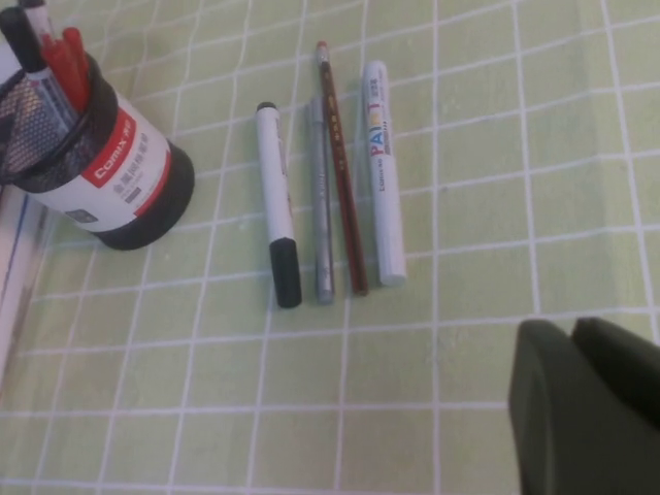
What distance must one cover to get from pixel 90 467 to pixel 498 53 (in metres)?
0.337

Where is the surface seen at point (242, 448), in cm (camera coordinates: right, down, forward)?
(-4.1, 10.1, 32.7)

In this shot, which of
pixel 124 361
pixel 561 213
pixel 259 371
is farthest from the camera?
pixel 124 361

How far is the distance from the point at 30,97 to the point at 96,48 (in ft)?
0.649

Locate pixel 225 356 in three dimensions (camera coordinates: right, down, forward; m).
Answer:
(-0.055, 0.058, 0.355)

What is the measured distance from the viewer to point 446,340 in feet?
1.005

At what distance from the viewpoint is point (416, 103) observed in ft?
1.236

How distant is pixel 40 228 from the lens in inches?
17.89

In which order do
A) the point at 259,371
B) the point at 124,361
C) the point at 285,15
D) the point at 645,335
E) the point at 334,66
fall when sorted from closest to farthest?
the point at 645,335 < the point at 259,371 < the point at 124,361 < the point at 334,66 < the point at 285,15

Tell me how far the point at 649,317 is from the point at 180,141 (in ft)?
1.050

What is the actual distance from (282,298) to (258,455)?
0.083 metres

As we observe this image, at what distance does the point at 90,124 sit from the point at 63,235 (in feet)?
0.476

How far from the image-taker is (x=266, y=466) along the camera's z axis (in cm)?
31.7

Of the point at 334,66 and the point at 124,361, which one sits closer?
the point at 124,361

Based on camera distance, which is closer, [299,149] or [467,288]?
[467,288]

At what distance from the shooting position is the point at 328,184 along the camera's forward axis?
375 millimetres

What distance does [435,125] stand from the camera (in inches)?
14.32

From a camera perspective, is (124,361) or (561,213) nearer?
(561,213)

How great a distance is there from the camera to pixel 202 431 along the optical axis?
0.341 m

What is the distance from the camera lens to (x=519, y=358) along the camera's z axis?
0.372 ft

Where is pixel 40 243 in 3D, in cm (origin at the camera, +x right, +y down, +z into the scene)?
(-20.2, -0.8, 45.2)

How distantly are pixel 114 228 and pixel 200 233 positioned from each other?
0.171ft

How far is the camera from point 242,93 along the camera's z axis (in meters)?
0.445
